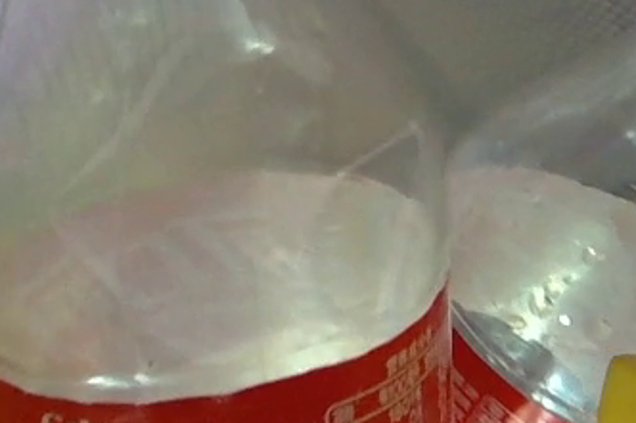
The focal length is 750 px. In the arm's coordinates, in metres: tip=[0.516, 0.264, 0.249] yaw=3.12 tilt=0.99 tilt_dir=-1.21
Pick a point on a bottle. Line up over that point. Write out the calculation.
Bottle: at (196, 201)
Where the gripper would land: (295, 400)
Error right in the picture: about 0.006 m (as if seen from straight overhead; perspective puts the point's pixel left of the landing spot)
Error up in the picture: about 0.016 m
Picture right, in the arm's axes = (cos(yaw), sin(yaw)) = (cos(3.12), sin(3.12)) = (-1.000, 0.022)
Picture up, in the arm's axes = (-sin(yaw), cos(yaw)) = (-0.022, -1.000)
Move = error right * picture right + error up * picture up = 0.006 * (-1.000, 0.022) + 0.016 * (-0.022, -1.000) = (-0.006, -0.016) m
New position = tip + move = (0.516, 0.264) + (-0.006, -0.016) = (0.510, 0.248) m
Distance to move = sqrt((-0.006)^2 + (-0.016)^2) = 0.017 m
Lined up before moving (within 0.02 m)? 0.017 < 0.02, so yes
